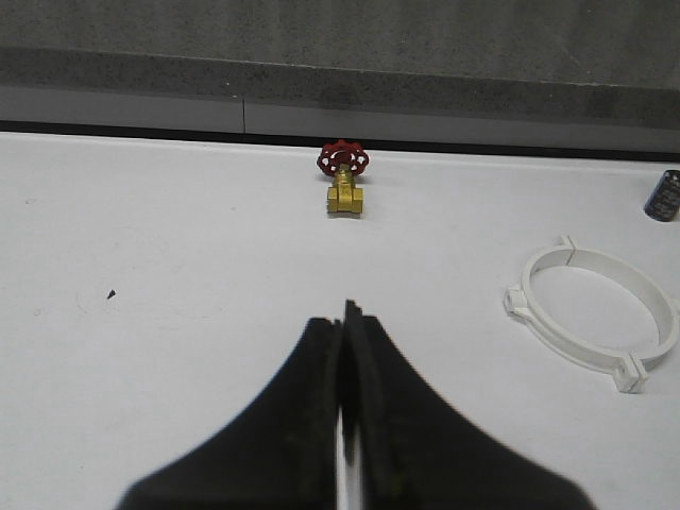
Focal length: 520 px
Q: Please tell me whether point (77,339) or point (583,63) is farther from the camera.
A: point (583,63)
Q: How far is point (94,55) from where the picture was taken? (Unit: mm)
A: 513
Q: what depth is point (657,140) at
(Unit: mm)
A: 608
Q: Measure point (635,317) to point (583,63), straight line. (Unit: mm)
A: 297
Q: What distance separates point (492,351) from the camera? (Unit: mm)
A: 398
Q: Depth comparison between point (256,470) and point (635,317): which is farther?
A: point (635,317)
